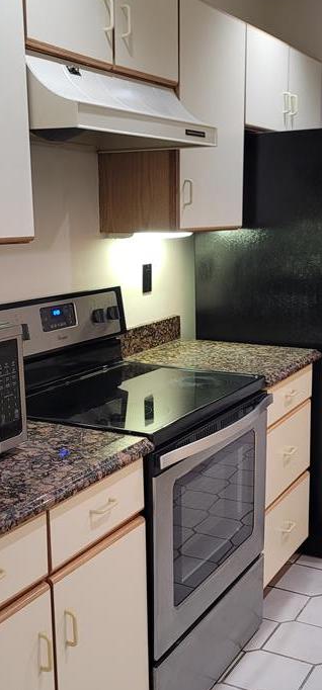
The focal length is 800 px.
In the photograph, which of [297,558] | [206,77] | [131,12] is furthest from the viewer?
[297,558]

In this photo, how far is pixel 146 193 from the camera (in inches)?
103

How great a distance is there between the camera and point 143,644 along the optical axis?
1.93 meters

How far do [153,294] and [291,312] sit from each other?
1.79 feet

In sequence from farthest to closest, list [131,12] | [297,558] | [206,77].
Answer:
[297,558] → [206,77] → [131,12]

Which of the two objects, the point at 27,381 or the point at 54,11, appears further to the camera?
the point at 27,381

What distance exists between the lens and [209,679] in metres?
2.27

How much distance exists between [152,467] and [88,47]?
3.58 ft

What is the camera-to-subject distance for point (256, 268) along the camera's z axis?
10.4 feet

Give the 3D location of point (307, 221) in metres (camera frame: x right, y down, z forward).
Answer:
(0.56, -0.47, 3.04)

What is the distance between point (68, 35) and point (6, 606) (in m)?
1.36

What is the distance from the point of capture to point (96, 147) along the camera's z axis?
8.48 feet

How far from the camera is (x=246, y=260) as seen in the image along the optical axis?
10.5 ft

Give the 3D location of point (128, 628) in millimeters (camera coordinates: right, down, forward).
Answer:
(-77, 667, 1854)

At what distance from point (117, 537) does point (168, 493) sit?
8.5 inches

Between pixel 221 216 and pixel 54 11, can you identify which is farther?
pixel 221 216

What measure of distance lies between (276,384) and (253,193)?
2.83ft

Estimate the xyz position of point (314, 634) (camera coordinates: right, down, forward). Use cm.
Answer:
(51, 97, 262)

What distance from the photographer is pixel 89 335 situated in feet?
8.51

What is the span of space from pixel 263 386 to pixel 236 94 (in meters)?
1.09

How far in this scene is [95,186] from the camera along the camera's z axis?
264 centimetres

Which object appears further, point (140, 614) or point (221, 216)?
point (221, 216)

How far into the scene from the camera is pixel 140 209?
2621 mm
